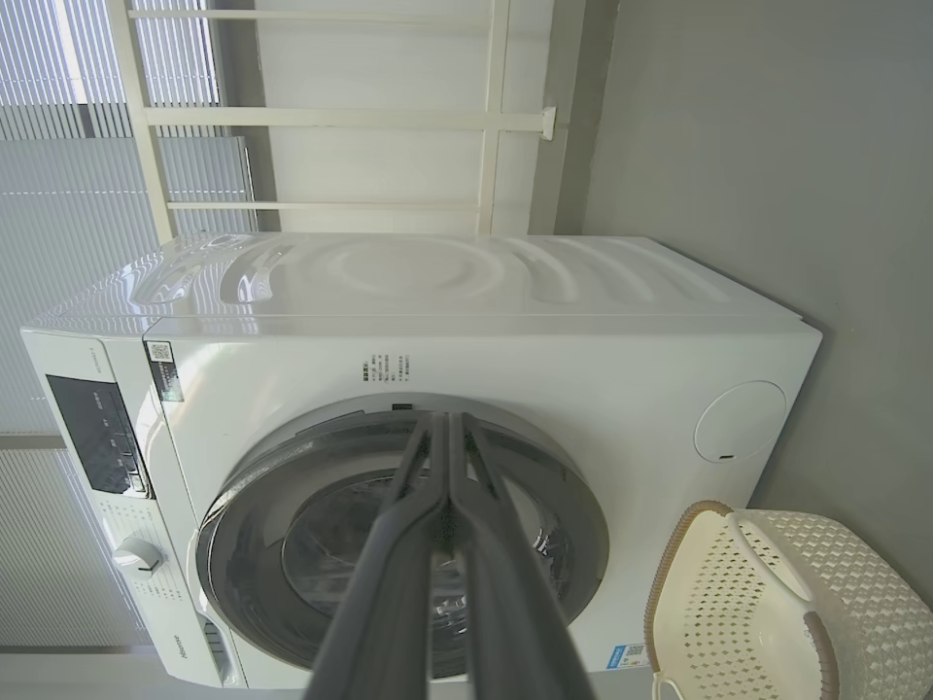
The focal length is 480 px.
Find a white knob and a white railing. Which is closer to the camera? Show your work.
White knob: at (137, 557), depth: about 48.5 cm
White railing: at (492, 122), depth: about 107.0 cm
Depths: 48.5 < 107.0
Closer: white knob
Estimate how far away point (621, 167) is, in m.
0.923
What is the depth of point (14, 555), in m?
1.529
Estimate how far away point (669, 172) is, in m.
0.758
